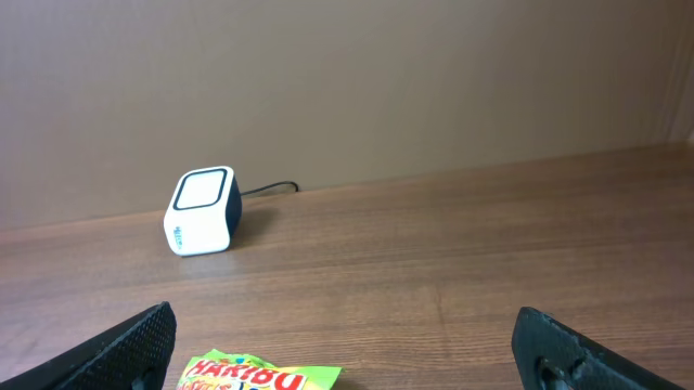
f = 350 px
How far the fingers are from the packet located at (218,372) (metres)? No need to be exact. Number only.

0.22

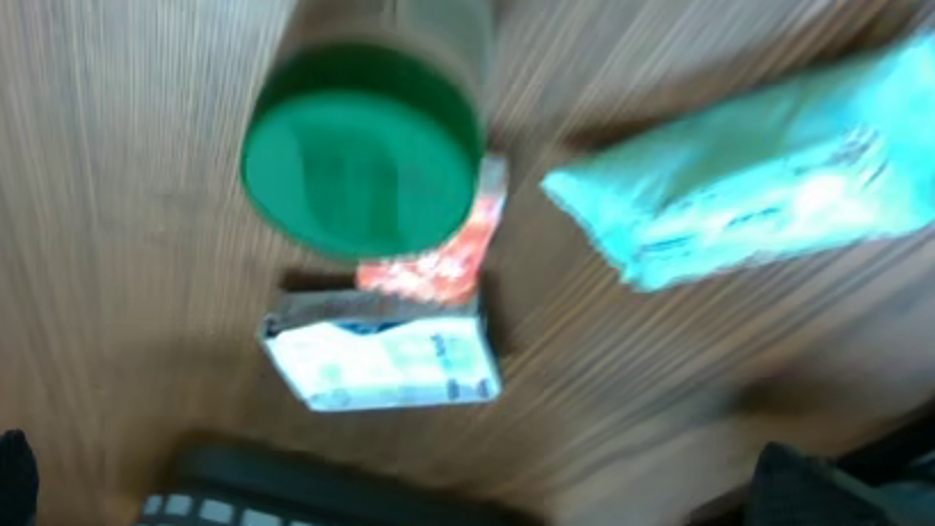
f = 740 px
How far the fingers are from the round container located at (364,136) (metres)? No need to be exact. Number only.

0.11

